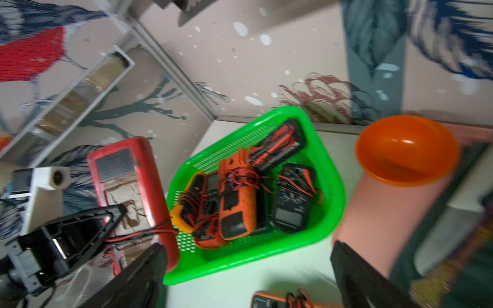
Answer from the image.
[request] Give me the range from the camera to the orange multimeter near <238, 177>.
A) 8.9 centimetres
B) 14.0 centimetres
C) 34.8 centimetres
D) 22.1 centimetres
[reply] C
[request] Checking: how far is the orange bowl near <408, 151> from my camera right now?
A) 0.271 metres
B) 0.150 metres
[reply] A
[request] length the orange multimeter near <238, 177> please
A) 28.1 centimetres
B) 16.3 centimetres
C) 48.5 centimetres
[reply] B
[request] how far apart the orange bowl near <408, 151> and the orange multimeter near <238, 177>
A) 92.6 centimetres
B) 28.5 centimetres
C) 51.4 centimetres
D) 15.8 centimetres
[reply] B
